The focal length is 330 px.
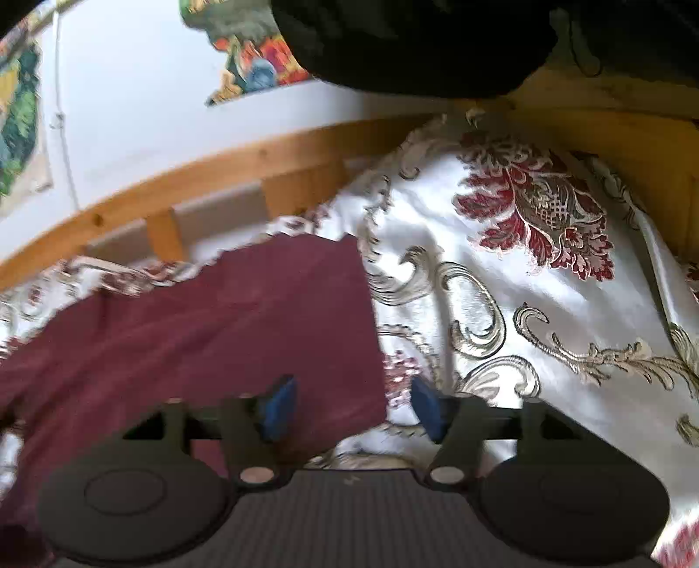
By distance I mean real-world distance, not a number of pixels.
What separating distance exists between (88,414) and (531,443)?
0.315 metres

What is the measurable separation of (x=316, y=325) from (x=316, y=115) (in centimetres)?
37.7

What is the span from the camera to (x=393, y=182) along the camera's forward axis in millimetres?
322

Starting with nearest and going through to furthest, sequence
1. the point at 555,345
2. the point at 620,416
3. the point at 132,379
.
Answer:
the point at 620,416 < the point at 555,345 < the point at 132,379

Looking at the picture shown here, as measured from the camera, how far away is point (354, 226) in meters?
0.314

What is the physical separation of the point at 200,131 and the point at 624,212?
1.828ft

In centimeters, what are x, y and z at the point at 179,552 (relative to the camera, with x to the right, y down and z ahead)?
(-2.6, 3.8, 3.3)

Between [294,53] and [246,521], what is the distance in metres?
0.320

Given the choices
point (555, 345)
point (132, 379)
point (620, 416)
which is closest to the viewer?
point (620, 416)

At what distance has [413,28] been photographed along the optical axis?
160 millimetres

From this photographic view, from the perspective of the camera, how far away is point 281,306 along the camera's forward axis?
23.1 cm

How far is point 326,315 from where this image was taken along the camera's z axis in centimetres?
22.4

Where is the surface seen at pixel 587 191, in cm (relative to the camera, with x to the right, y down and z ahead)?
(21.6, -10.5, 22.9)

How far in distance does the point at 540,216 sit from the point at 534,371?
138 mm

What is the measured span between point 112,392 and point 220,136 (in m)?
0.394

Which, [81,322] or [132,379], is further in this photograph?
[81,322]

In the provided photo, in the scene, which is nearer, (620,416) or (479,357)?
(620,416)

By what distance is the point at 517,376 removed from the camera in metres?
0.164

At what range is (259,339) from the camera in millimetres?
215

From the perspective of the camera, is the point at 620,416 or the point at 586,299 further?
the point at 586,299

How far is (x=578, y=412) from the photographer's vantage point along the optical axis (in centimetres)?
13.5

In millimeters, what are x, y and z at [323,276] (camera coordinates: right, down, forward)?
(-22, -21, 245)

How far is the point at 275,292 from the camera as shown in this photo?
253 mm
